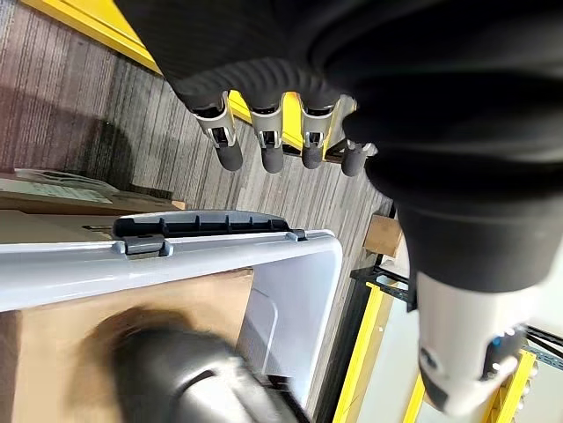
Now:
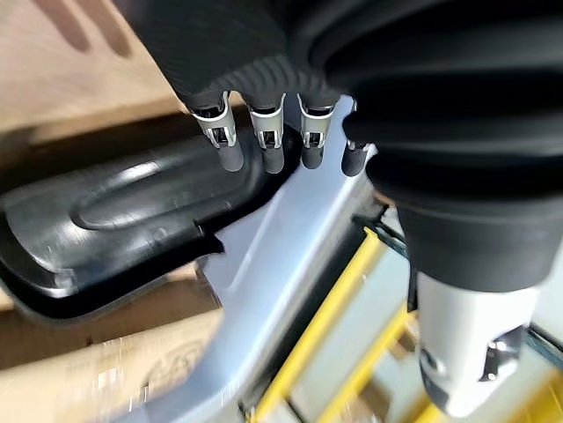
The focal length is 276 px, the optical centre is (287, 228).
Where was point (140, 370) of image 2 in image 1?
out of view
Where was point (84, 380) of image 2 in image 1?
out of view
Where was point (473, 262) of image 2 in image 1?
on the gripper
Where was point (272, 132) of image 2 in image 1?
on the gripper
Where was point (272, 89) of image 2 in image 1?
on the gripper
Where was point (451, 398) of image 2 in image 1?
on the gripper
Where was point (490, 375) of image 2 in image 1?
on the gripper
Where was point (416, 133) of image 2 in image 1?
on the gripper
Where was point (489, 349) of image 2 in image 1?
on the gripper
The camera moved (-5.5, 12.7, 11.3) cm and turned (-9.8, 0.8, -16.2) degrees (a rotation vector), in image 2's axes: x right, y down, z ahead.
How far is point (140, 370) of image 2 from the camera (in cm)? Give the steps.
Match in image 1: out of view, so can't triangulate
Depth by eye ≈ 31.8 cm
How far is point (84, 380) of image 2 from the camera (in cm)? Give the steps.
Match in image 1: out of view, so can't triangulate
Depth by eye ≈ 26.5 cm
